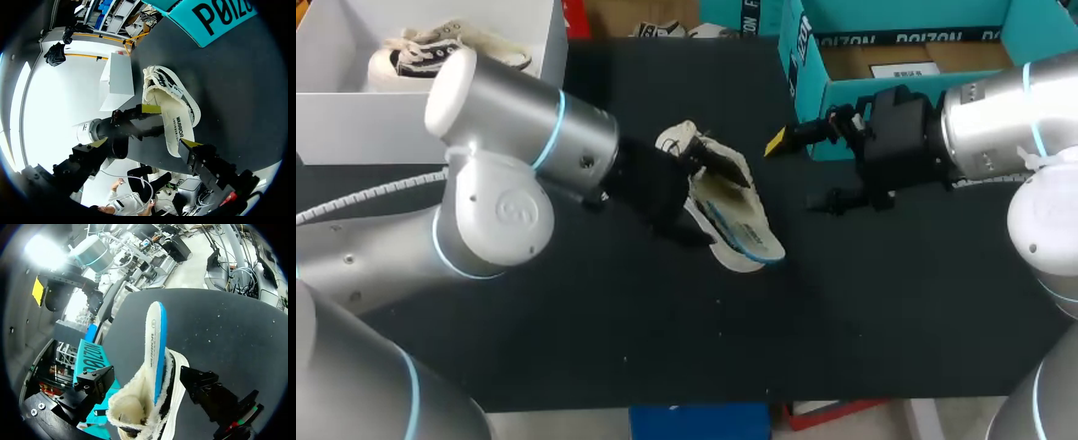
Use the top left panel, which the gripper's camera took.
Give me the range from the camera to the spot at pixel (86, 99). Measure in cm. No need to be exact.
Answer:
Estimated at 145 cm.
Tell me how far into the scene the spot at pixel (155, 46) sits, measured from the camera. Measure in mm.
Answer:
Roughly 375 mm from the viewpoint.
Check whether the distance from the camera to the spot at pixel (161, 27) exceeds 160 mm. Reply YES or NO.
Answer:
YES
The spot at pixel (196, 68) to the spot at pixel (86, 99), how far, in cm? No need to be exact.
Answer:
The distance is about 170 cm.
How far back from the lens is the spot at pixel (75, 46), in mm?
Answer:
Around 1393 mm.
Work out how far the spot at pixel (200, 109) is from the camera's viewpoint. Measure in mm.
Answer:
222 mm.
